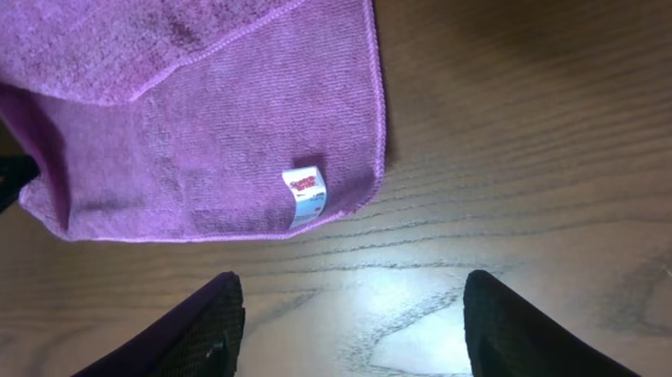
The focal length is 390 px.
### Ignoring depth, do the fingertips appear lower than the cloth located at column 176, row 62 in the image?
yes

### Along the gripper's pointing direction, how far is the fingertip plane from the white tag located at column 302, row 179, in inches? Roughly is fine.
5

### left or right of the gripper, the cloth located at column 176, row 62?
left

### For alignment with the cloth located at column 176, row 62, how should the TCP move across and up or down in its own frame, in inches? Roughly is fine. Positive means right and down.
[-4, -1]

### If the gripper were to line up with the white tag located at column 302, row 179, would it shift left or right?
left

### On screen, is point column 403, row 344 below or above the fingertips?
below

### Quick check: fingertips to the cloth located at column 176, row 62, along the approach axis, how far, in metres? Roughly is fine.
0.17

